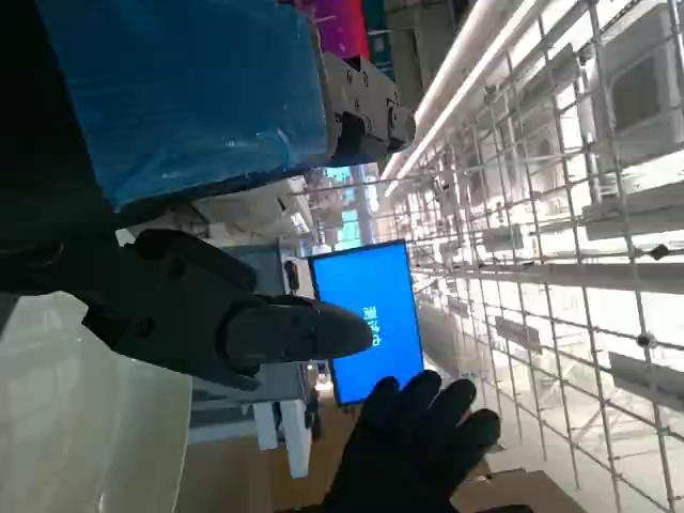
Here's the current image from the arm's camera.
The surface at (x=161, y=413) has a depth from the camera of 39.8 cm.
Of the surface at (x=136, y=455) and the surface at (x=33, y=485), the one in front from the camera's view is the surface at (x=33, y=485).
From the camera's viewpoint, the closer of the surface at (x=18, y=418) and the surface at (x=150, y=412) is the surface at (x=18, y=418).
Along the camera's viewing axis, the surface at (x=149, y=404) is 39.8 cm out.
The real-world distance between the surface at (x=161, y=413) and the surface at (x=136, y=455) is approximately 4.2 cm.
